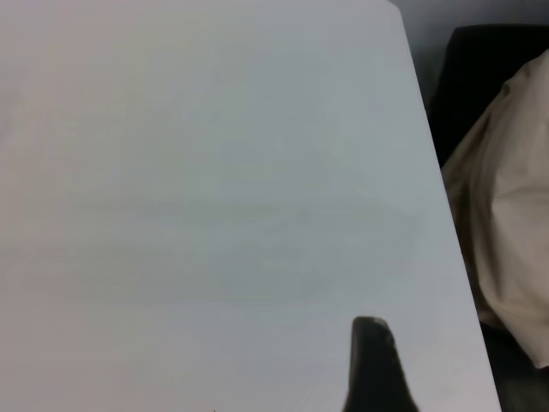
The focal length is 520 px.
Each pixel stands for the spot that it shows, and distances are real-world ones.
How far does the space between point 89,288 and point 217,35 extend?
0.363m

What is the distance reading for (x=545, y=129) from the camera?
68.9 cm

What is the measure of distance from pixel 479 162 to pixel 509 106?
8.9 cm

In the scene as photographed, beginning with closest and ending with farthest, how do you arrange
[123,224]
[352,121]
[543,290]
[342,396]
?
[342,396]
[123,224]
[352,121]
[543,290]

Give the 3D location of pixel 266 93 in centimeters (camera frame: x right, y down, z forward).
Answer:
(-0.4, -14.1, 62.6)

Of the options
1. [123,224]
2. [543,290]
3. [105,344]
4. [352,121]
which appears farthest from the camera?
[543,290]

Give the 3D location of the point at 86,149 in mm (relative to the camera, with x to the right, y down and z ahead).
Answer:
(-195, -64, 558)

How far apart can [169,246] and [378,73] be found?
1.145ft

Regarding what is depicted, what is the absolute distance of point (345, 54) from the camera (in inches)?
26.49

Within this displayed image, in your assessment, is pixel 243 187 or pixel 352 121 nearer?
pixel 243 187

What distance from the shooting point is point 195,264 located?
1.644 feet

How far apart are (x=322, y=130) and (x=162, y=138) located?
0.598 feet

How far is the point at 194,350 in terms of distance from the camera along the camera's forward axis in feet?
1.506

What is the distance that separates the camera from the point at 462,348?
48.4cm

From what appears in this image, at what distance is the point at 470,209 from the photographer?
79.1 cm

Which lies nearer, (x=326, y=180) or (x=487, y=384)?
(x=487, y=384)

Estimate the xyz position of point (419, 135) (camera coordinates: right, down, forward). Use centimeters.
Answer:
(17.6, -8.8, 61.5)

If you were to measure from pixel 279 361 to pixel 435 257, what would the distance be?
0.637ft

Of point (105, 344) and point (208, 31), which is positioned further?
point (208, 31)

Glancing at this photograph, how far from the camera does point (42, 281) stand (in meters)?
0.478

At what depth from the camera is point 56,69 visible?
611 millimetres

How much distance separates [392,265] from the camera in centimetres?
52.2

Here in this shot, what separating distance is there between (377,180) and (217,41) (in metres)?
0.273
